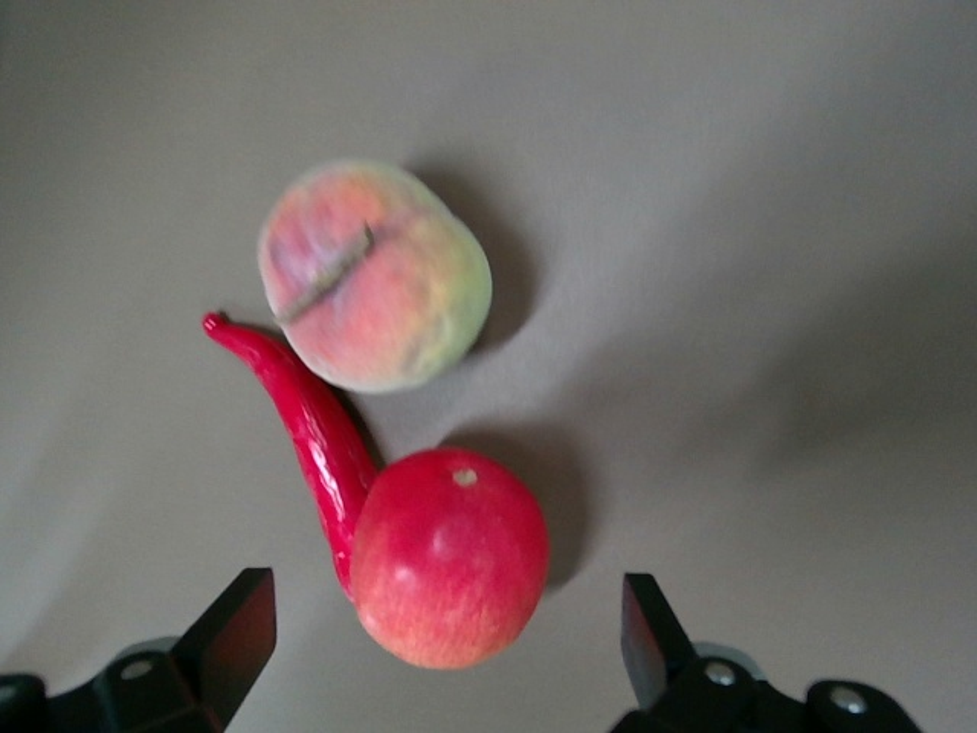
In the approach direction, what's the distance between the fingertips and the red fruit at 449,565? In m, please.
0.029 m forward.

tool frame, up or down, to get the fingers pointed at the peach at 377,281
You'd move up.

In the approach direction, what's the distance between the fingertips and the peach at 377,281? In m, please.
0.032 m forward.

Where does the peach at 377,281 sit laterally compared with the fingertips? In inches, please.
Something like 1.0 in to the left.

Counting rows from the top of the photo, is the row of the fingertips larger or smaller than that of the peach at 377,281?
The row number is larger for the fingertips.

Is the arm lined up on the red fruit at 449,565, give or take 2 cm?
Yes

